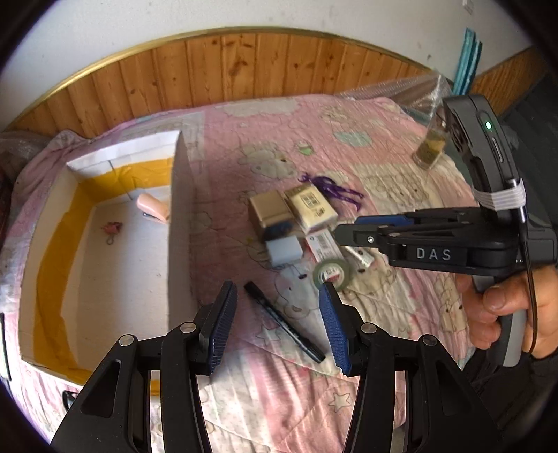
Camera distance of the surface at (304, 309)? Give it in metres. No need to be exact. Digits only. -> 0.26
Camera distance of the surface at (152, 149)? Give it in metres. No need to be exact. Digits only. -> 0.26
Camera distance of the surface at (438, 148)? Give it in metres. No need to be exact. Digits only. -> 0.41
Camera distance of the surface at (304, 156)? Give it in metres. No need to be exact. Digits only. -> 0.42
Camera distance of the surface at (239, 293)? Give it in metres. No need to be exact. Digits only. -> 0.27
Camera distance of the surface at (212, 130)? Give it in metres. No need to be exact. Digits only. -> 0.45
